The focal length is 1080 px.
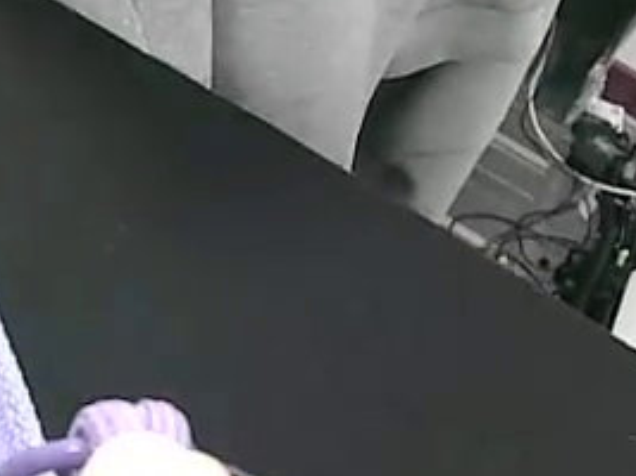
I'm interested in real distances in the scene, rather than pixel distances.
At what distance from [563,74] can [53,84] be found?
46.36 inches

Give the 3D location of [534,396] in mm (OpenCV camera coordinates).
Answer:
(101, 74, 509)

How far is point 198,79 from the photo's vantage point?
22.37 inches

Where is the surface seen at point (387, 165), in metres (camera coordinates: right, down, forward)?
(0.057, -0.060, 0.903)

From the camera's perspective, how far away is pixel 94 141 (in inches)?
20.11

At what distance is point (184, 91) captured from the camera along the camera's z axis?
1.799 feet

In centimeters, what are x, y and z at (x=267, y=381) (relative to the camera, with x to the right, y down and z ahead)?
(-2.2, 6.2, 46.3)

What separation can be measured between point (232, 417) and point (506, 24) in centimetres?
45.2

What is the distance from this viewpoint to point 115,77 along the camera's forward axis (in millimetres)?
540

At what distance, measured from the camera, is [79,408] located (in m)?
0.42

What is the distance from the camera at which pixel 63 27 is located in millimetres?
549

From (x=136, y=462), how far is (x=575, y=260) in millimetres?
1329

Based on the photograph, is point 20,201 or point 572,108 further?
point 572,108

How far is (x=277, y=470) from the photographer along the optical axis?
1.441 feet

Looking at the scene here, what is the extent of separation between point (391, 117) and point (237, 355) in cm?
44.1

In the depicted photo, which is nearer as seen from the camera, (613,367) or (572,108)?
(613,367)

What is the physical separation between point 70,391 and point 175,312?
0.06 meters

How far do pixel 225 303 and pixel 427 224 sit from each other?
125 mm

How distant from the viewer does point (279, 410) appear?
17.95 inches

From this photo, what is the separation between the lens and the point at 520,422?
49.7cm
